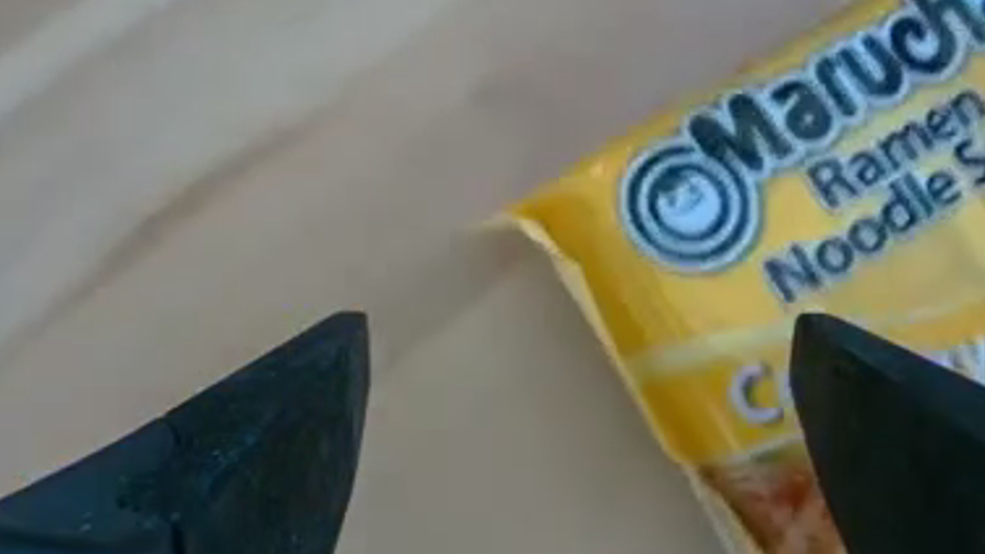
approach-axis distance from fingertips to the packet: 0.052 meters.
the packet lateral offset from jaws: 0.079 meters right.
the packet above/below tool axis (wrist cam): 0.006 meters up.
